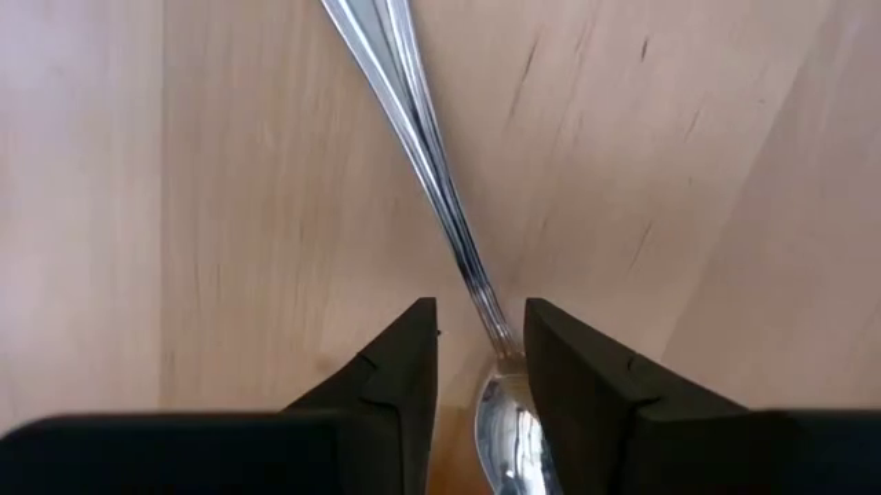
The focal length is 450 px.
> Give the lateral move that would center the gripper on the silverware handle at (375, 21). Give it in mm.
left 25 millimetres
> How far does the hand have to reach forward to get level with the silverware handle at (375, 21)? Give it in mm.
approximately 17 millimetres
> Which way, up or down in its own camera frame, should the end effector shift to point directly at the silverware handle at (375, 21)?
up
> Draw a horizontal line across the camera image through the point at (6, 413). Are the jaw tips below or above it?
above
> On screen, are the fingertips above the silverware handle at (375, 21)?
no
